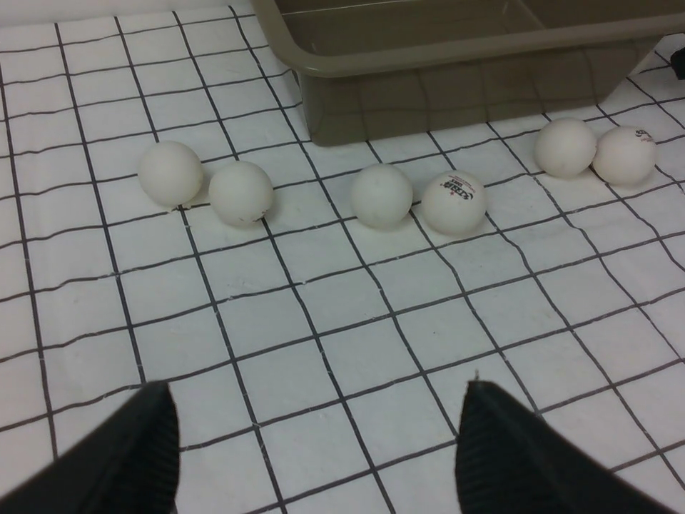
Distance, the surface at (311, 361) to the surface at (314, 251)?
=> 7.9 cm.
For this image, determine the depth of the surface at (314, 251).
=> 40.7 cm.
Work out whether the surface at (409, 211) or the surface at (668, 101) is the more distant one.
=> The surface at (668, 101).
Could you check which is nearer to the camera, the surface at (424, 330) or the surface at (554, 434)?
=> The surface at (554, 434).
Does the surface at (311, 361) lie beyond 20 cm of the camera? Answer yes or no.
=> Yes.
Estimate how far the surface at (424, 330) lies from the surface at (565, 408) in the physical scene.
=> 8.6 cm.
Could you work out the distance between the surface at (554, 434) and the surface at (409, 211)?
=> 34.7 cm.
